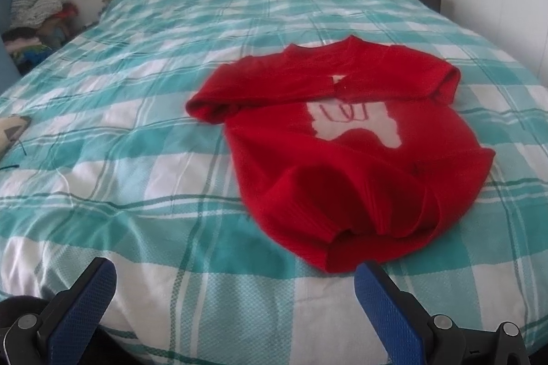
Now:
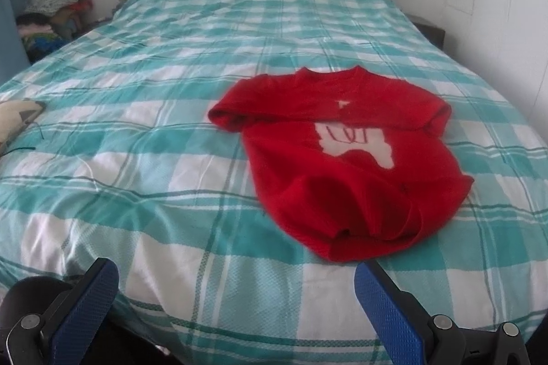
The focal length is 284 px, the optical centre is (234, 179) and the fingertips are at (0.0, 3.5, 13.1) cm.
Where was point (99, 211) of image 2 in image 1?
[71, 230]
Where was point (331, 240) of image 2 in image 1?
[328, 245]
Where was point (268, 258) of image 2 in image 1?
[251, 274]
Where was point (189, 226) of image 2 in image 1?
[162, 240]
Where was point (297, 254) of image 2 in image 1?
[287, 266]
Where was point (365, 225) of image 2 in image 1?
[370, 221]
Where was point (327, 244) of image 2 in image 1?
[323, 251]
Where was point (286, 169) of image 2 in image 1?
[273, 161]
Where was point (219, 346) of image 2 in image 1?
out of view
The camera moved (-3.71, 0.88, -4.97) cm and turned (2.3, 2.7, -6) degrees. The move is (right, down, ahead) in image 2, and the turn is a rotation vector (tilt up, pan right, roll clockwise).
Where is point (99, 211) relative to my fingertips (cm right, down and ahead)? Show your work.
Same point in image 1: (71, 230)
Lens distortion: too large to triangulate
Depth by eye ≈ 31.7 cm
Right of the camera ≈ -16.5 cm
Down from the camera ≈ 3.9 cm
From the fingertips = (right, down, depth) - fingertips = (-16.5, 3.9, 31.7) - (0.0, 3.5, 13.1) = (-16.5, 0.4, 18.6) cm
Between the fingers? no
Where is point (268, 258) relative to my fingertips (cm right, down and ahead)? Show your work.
Same point in image 1: (251, 274)
Lens distortion: small
With the camera's turn undone = (251, 274) rotated by (-2.3, -2.7, 6) degrees = (227, 287)
Parallax in x = 227 - 268 = -41 px
Pixels from centre = 227 - 234 = -7 px
Depth = (focal length × move right - pixels from centre × move ahead) / parallax = (284 × (-3.71) - (-7) × (-4.97)) / (-41) = (-1053.64 - 34.79) / (-41) = -1088.43 / (-41) = 26.5 cm
Right of the camera ≈ 3.2 cm
Down from the camera ≈ 7.6 cm
From the fingertips = (right, down, depth) - fingertips = (3.2, 7.6, 26.5) - (0.0, 3.5, 13.1) = (3.2, 4.1, 13.4) cm
Between the fingers? no
